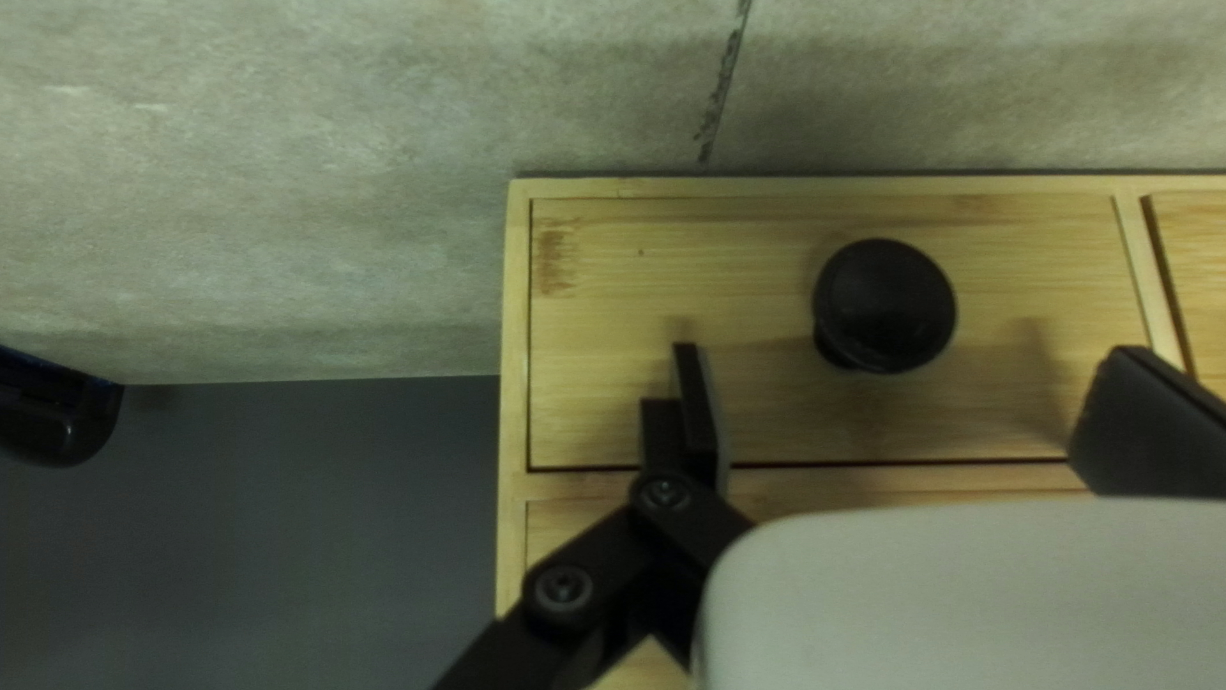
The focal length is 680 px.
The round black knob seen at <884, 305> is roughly 3.1 centimeters across.
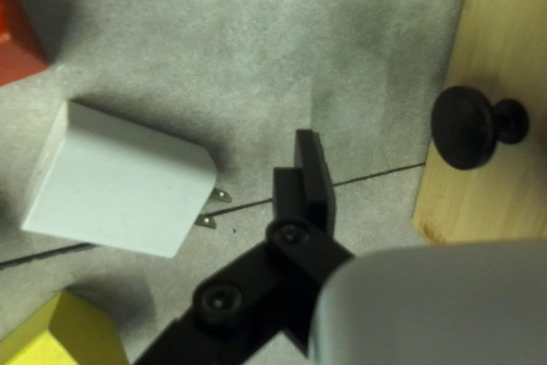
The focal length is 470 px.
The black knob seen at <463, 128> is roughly 3.3 centimeters across.
